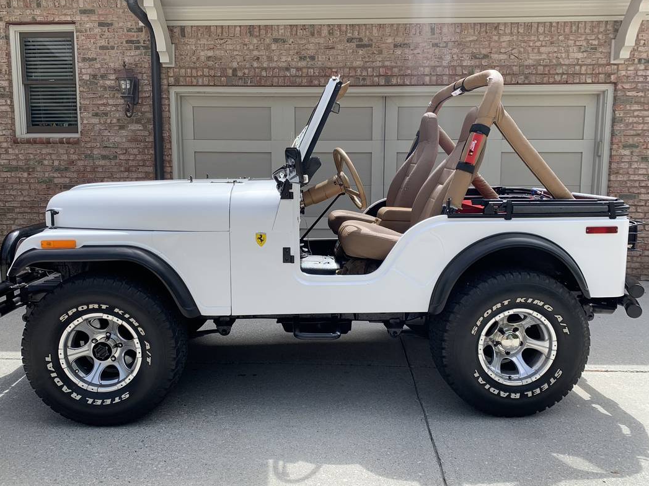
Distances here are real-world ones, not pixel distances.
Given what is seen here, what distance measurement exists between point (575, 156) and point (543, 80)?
1.11 meters

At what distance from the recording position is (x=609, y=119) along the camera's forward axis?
720 centimetres

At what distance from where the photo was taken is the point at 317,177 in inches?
294

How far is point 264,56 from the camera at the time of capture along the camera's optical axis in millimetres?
7153

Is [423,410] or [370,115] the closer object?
[423,410]

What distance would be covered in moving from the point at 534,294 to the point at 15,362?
3.76 meters

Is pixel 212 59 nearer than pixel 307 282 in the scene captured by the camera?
No

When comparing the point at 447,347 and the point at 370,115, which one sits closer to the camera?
the point at 447,347

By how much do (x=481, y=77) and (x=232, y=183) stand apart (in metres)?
1.74

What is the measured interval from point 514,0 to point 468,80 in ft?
12.6

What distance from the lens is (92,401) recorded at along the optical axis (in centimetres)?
313

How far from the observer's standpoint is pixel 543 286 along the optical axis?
3.26m

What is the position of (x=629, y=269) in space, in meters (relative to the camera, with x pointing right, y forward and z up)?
(4.01, 7.40, -0.35)

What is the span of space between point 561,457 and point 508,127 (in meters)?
1.87

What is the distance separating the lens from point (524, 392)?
3.27 metres

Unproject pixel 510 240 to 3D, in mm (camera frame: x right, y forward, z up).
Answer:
(1081, 3254, 14)

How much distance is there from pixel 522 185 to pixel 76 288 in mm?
6048

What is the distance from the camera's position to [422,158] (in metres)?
4.58

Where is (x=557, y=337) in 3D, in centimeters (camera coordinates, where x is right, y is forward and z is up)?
(136, 326, -55)

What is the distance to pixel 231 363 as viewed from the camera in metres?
4.22

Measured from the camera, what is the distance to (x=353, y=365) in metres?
4.22
